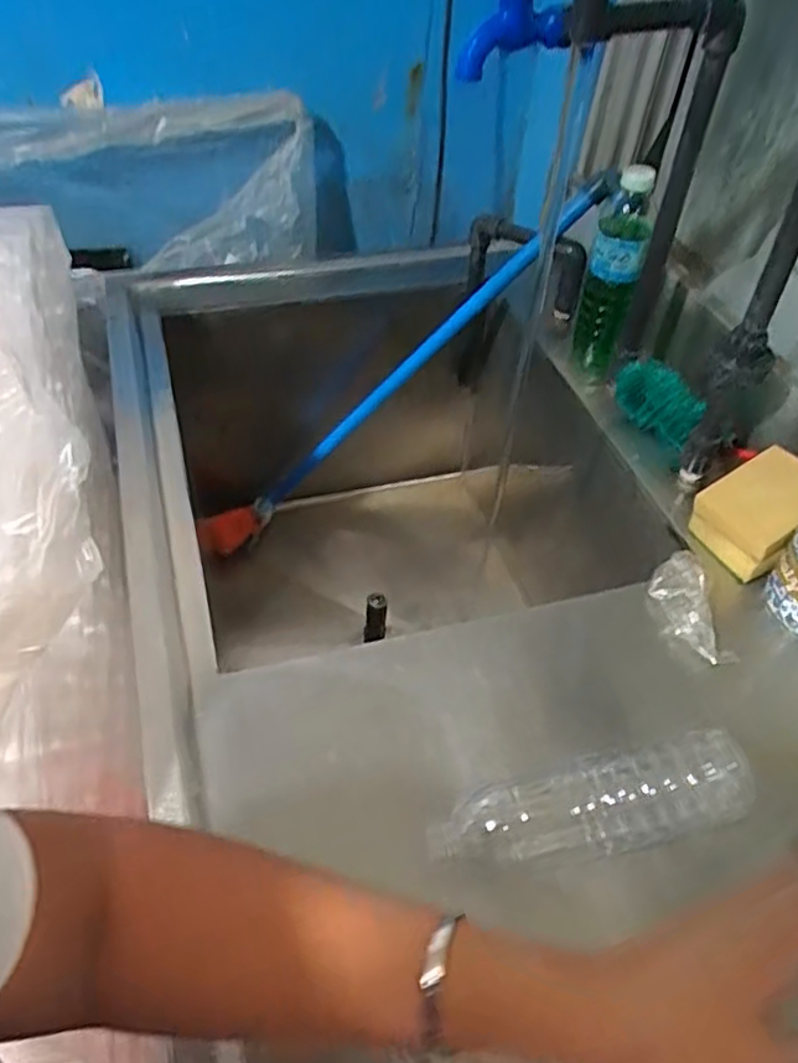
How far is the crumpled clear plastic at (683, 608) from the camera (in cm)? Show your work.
Endpoints: (690, 551), (709, 664)
Real span ≈ 9.4 cm
Span in pixels = √((709 − 690)² + (664 − 551)²) = 115 px
Focal length ≈ 760 px
Depth = focal length × real span ÷ span in pixels = 760 × 9.4 ÷ 115 = 62.1 cm
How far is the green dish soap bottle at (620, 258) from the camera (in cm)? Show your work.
Endpoints: (642, 163), (585, 371)
Real span ≈ 22.9 cm
Span in pixels = √((642 − 585)² + (371 − 163)²) = 216 px
Depth = focal length × real span ÷ span in pixels = 760 × 22.9 ÷ 216 = 80.6 cm
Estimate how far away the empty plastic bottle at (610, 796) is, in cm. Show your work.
Endpoints: (430, 848), (751, 768)
Real span ≈ 21.3 cm
Span in pixels = √((751 − 430)² + (848 − 768)²) = 331 px
Depth = focal length × real span ÷ span in pixels = 760 × 21.3 ÷ 331 = 48.9 cm
